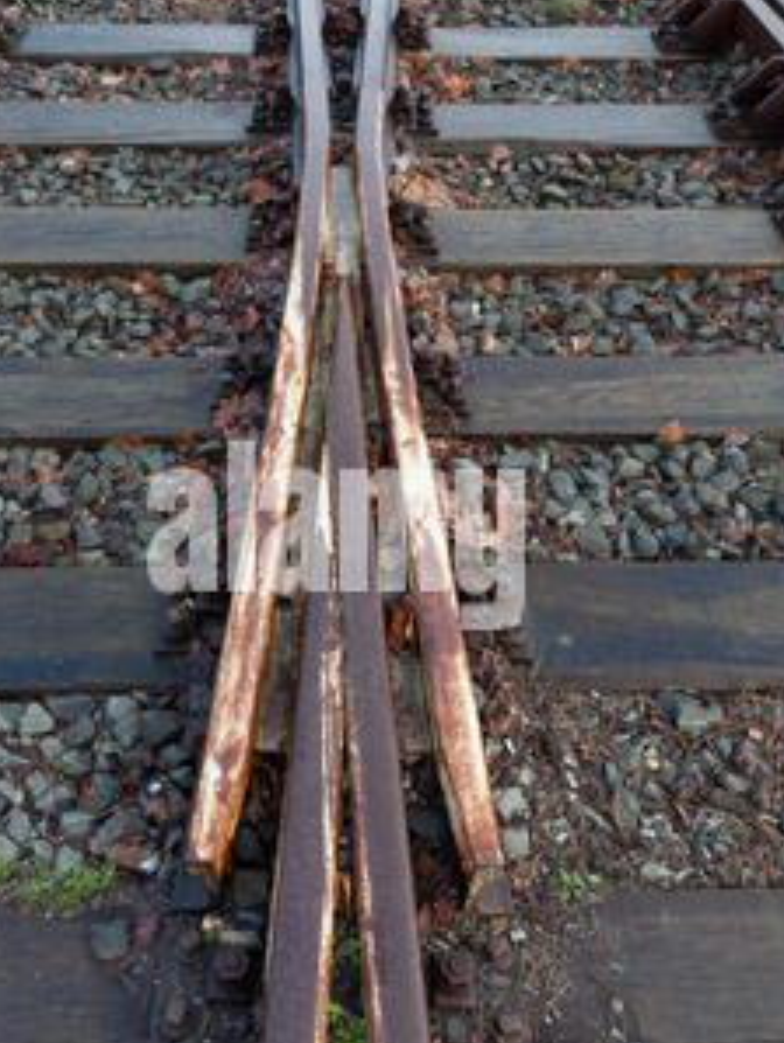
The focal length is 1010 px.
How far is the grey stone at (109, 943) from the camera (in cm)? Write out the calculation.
Edges: (109, 918), (109, 963)
Actual span ≈ 7.9 cm
Span in the image = 963 - 918 = 45 px
Distance = focal length · actual span / span in the image = 1010 · 7.9 / 45 = 177.3 cm
